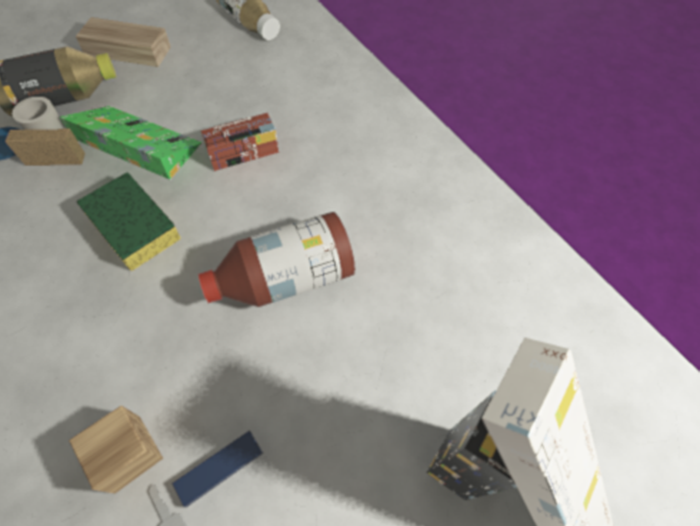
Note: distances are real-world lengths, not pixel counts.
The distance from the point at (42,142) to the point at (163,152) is 14 cm.
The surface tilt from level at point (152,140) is 28 deg.
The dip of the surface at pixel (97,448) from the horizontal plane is 0 deg.
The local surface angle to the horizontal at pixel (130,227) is 0 deg.
